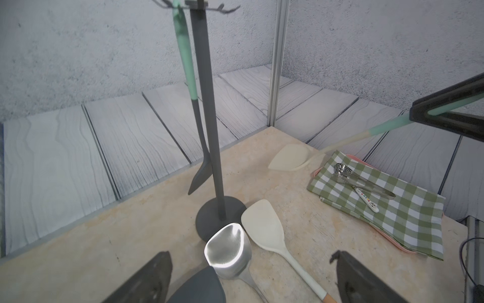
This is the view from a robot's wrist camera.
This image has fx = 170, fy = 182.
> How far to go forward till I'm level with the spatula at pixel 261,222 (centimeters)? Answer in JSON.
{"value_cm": 23.7}
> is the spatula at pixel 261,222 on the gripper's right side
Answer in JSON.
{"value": true}
